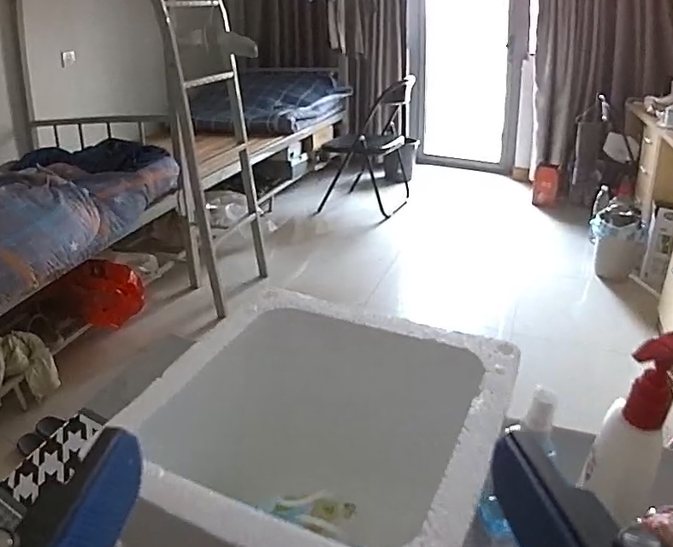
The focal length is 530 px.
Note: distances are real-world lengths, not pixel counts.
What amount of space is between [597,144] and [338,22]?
1794 mm

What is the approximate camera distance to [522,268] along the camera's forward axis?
241.6cm

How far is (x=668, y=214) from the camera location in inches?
81.53

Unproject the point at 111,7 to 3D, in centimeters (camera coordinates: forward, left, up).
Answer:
(258.2, 129.3, 157.5)

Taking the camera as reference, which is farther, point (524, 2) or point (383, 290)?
point (524, 2)

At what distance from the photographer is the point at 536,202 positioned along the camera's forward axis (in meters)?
3.20

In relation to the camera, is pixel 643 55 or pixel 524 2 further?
pixel 524 2

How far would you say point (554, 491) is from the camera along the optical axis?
0.09m

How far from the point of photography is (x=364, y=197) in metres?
3.22

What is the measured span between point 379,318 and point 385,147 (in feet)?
9.03

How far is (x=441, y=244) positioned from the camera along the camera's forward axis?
2.63 meters

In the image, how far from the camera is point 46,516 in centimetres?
7.6

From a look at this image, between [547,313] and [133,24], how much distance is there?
110.13 inches

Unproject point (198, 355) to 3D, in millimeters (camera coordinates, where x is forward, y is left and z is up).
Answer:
(287, 78, -46)

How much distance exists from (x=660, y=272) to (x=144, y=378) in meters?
2.38

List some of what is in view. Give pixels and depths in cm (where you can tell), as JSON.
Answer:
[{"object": "spray bottle", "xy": [625, 438], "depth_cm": 24.9}, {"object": "pale soft packet", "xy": [314, 513]}]

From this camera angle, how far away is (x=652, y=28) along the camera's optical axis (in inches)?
108.32
